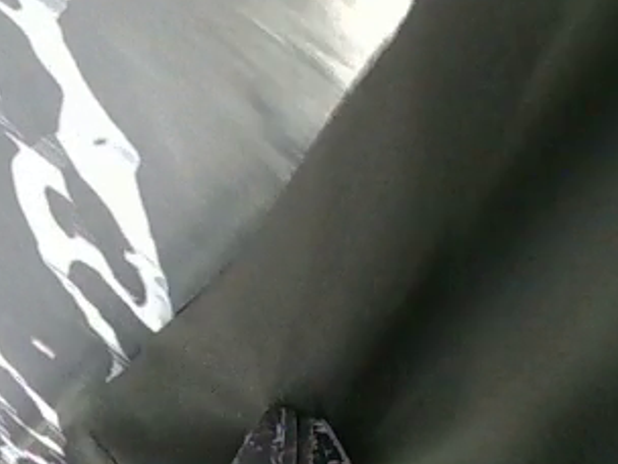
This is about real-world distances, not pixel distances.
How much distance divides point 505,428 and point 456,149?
4.6 cm

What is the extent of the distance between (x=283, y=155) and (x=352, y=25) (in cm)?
2.3

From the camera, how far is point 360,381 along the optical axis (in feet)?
0.435

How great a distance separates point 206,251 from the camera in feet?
0.447

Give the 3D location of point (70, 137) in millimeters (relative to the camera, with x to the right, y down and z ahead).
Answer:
(-40, -15, 135)

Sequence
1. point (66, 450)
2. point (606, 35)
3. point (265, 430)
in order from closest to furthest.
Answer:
point (606, 35), point (265, 430), point (66, 450)

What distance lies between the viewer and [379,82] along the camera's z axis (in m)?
0.105

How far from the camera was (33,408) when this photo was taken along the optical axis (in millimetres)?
182

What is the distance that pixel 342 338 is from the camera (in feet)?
0.422

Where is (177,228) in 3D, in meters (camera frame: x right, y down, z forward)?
(-0.022, 0.000, 0.136)

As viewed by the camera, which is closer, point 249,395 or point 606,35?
point 606,35

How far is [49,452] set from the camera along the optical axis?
0.622ft

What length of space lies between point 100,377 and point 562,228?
0.353 ft

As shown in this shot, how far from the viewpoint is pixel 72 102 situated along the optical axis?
131mm

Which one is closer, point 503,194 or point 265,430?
point 503,194

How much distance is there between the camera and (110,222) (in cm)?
14.2

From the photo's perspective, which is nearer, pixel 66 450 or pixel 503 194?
pixel 503 194

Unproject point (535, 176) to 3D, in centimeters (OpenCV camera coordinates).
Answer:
(2.6, -0.6, 9.3)

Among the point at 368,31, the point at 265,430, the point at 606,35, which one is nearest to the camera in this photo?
the point at 606,35

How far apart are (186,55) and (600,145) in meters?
0.061

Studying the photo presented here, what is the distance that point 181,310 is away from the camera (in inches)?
5.77

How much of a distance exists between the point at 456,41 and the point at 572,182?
2.0 centimetres
